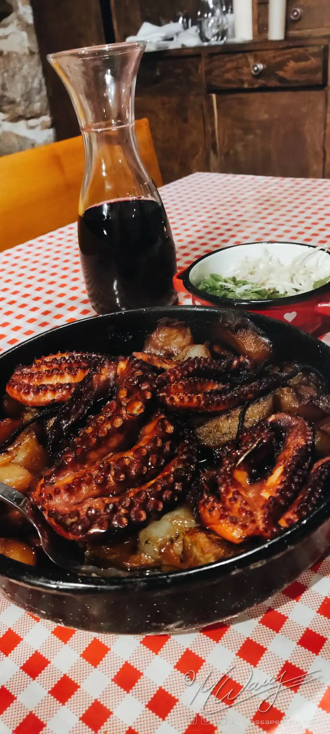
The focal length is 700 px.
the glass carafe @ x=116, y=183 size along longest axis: 23.3 centimeters.
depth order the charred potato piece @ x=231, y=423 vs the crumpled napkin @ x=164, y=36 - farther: The crumpled napkin.
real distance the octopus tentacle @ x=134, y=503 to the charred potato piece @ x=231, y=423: 8.5 centimeters.
